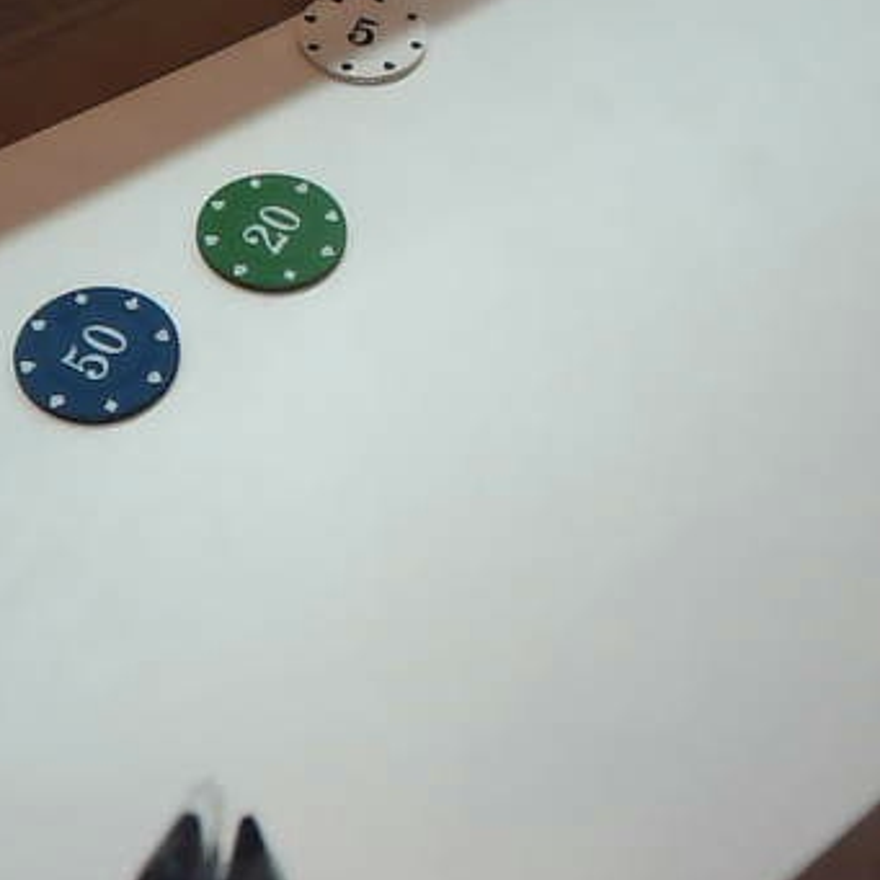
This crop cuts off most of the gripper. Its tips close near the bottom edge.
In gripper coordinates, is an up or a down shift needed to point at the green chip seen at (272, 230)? down
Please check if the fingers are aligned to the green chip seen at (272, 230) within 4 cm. yes
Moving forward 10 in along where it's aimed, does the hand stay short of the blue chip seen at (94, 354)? no
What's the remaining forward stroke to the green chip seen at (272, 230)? 0.216 m
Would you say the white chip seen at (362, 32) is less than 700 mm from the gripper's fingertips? yes
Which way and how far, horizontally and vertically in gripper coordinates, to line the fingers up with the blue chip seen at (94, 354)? left 0.047 m, then down 0.045 m
